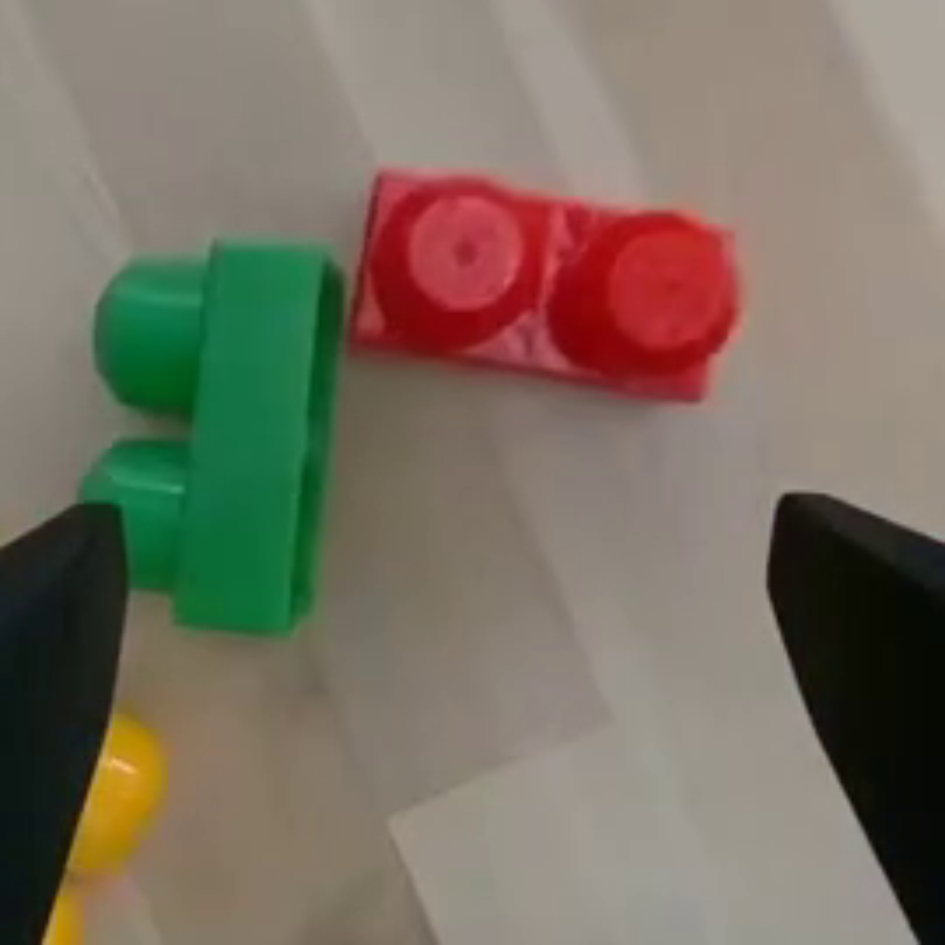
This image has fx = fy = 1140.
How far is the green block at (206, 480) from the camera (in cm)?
18.7
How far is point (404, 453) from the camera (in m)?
0.217
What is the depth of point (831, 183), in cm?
21.8
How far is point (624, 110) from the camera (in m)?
0.219
